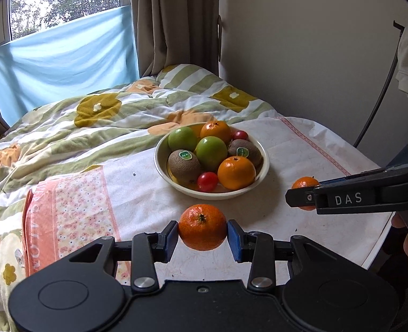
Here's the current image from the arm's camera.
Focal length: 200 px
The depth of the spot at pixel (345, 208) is 10 centimeters.
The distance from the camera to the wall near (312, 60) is 79 centimeters.
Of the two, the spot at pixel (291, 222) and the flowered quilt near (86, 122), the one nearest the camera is the spot at pixel (291, 222).
